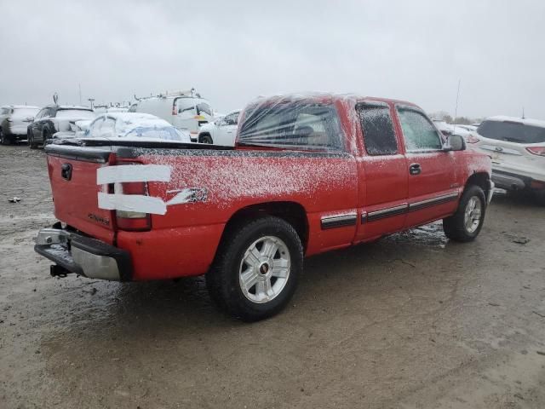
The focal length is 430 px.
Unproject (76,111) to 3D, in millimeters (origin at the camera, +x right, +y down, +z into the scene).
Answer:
(-6636, -3152, 14578)

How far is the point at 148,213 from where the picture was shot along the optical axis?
8.24ft

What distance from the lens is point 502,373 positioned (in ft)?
8.62

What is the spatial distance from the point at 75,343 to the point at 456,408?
235 centimetres

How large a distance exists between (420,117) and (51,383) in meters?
4.18

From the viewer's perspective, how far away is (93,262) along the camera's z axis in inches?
101

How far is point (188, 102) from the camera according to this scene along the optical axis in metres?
15.4

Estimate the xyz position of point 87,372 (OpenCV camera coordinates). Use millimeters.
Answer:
(-1081, 982, 2518)

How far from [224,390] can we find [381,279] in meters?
2.19

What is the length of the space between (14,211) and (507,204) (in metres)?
8.45

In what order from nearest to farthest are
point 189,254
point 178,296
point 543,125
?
point 189,254
point 178,296
point 543,125

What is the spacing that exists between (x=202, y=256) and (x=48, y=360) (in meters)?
1.12

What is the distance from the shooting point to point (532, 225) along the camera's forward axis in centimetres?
655

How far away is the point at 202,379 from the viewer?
249 cm

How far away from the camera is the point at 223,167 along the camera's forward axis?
2.78 m

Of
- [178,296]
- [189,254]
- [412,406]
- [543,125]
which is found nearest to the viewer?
[412,406]

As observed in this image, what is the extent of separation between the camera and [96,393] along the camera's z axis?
2.34 m

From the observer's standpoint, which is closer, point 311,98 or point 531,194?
point 311,98

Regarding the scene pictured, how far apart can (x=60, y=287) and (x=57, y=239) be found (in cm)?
93

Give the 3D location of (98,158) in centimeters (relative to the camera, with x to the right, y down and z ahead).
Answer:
(-104, -28, 258)

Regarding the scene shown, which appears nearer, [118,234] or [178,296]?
[118,234]

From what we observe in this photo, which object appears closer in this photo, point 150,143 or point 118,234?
point 118,234

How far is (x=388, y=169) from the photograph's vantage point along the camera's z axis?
154 inches
